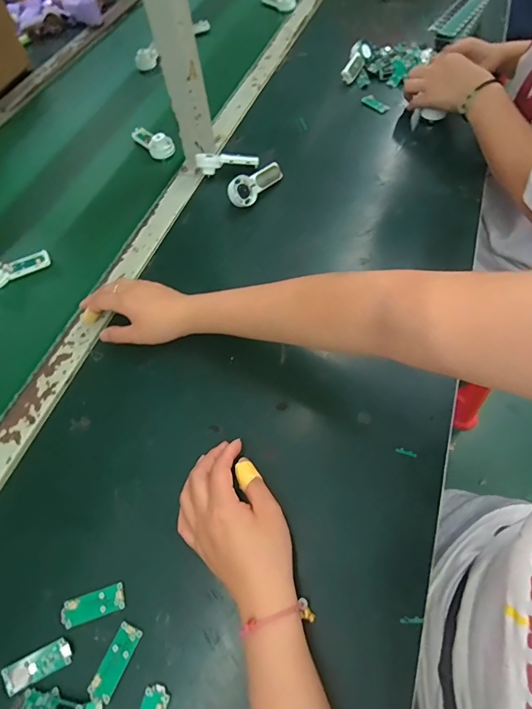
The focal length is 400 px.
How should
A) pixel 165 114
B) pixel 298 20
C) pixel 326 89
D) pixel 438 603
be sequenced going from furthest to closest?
pixel 298 20 → pixel 326 89 → pixel 165 114 → pixel 438 603

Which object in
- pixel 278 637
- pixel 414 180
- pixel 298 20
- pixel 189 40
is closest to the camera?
pixel 278 637

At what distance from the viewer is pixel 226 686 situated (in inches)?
11.94

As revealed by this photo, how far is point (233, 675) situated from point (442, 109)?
0.764 metres

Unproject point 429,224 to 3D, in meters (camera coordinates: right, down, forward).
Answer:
(0.226, -0.180, 0.551)

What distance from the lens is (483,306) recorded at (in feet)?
0.822

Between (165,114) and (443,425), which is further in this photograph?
(165,114)

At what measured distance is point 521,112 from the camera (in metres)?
0.528

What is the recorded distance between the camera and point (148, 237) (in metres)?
0.543

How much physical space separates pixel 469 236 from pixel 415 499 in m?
0.355

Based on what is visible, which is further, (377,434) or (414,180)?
(414,180)

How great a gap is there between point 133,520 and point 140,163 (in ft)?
1.746

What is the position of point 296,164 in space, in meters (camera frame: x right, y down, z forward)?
(0.047, -0.289, 0.606)

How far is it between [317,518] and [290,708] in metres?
0.139

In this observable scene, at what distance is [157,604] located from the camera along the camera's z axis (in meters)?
0.333

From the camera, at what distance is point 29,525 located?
0.369 meters

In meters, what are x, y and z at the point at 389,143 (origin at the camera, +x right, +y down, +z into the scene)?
(0.198, -0.336, 0.636)

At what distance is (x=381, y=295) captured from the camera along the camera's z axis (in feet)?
1.004

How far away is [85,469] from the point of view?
391 mm

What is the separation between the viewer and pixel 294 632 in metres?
0.286

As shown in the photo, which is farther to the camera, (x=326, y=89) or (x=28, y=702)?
(x=326, y=89)

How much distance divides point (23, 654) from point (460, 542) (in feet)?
1.366

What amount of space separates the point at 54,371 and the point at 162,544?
0.760 feet
